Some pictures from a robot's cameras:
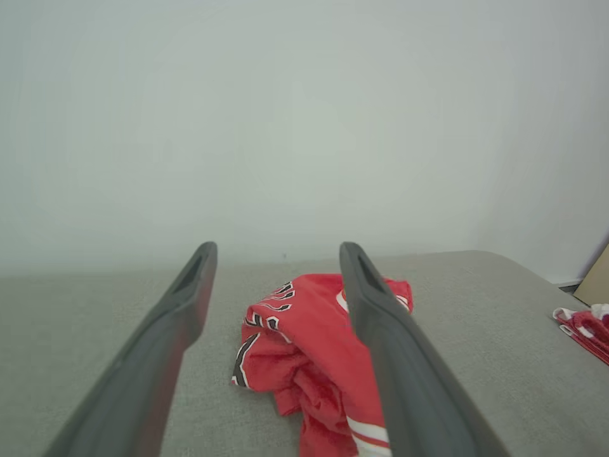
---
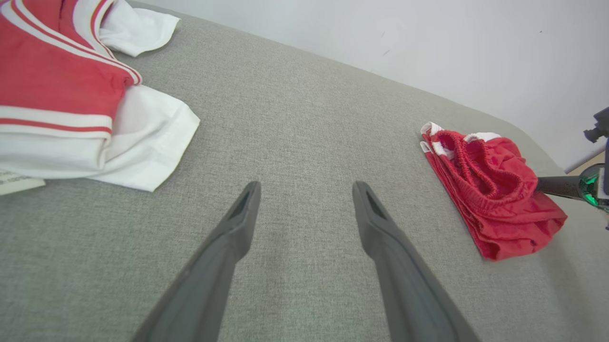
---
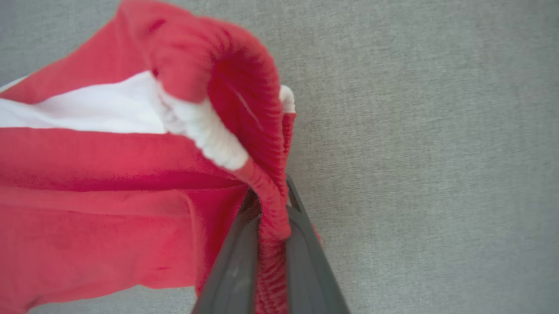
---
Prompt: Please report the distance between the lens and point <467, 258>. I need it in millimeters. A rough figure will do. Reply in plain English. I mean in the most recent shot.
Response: The range from the camera to point <467, 258> is 126 millimeters.

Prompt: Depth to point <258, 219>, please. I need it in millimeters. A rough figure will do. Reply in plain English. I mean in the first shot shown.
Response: By my estimate, point <258, 219> is 581 millimeters from the camera.

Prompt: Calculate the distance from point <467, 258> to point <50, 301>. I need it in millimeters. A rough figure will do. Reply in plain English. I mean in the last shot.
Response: A string stretched from point <467, 258> to point <50, 301> would measure 281 millimeters.

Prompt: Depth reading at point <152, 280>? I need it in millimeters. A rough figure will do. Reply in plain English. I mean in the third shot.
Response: The camera sees point <152, 280> at a depth of 133 millimeters.

